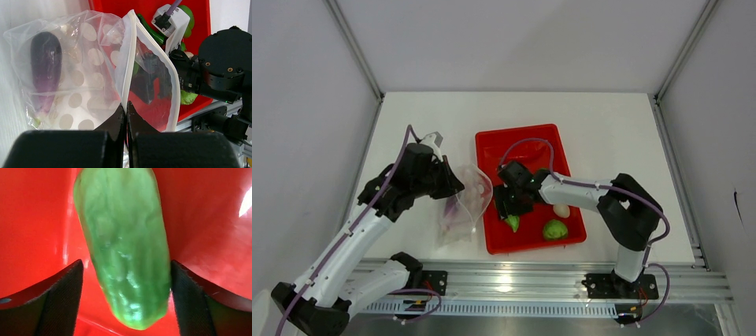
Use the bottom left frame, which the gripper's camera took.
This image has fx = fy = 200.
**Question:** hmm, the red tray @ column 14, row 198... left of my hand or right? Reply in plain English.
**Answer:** To reach the red tray @ column 14, row 198, the hand has to go left.

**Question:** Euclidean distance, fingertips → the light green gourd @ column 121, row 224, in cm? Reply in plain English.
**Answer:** The gap from the gripper tips to the light green gourd @ column 121, row 224 is around 5.0 cm.

